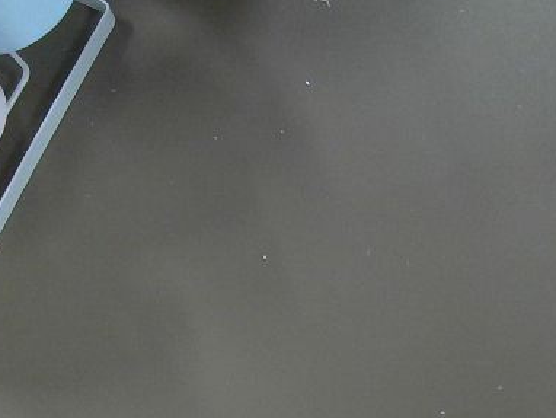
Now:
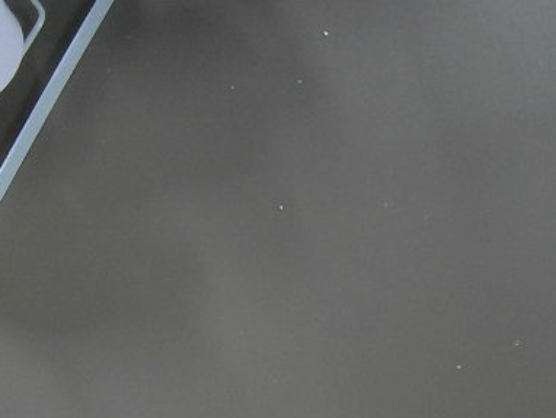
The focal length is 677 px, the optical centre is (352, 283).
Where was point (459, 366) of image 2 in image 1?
[443, 411]
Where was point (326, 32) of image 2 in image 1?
[308, 82]
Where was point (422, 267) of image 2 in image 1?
[406, 313]
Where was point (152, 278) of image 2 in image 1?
[138, 331]
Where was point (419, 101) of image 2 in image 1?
[401, 148]
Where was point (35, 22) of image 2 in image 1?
[19, 80]
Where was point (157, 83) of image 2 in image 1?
[141, 136]
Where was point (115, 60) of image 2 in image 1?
[99, 113]
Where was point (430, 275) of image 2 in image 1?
[413, 322]
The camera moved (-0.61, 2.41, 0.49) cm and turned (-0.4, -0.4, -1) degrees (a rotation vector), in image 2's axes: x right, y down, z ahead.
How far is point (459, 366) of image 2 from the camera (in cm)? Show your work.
Match in image 1: (443, 411)
Lens distortion: small
With the camera's turn undone = (443, 411) rotated by (0.4, 0.4, 1) degrees = (445, 408)
Disparity in y = 408 - 366 = 42 px
Pixels from centre = 408 - 283 = 125 px
Depth = (focal length * move down - pixels from centre * move ahead) / disparity = (677 * 2.41 - 125 * 0.49) / 42 = (1631.57 - 61.25) / 42 = 1570.32 / 42 = 37.4 cm
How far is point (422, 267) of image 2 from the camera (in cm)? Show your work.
Match in image 1: (406, 313)
Lens distortion: small
With the camera's turn undone = (406, 313) rotated by (0.4, 0.4, 1) degrees = (410, 309)
Disparity in y = 309 - 267 = 42 px
Pixels from centre = 309 - 283 = 26 px
Depth = (focal length * move down - pixels from centre * move ahead) / disparity = (677 * 2.41 - 26 * 0.49) / 42 = (1631.57 - 12.74) / 42 = 1618.83 / 42 = 38.5 cm
